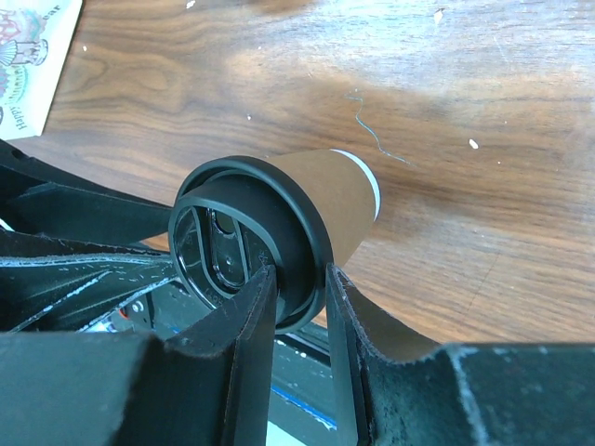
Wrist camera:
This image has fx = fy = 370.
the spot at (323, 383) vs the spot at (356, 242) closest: the spot at (356, 242)
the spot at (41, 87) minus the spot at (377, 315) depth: 288 millimetres
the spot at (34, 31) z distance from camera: 318 millimetres
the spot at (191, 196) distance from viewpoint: 153 millimetres
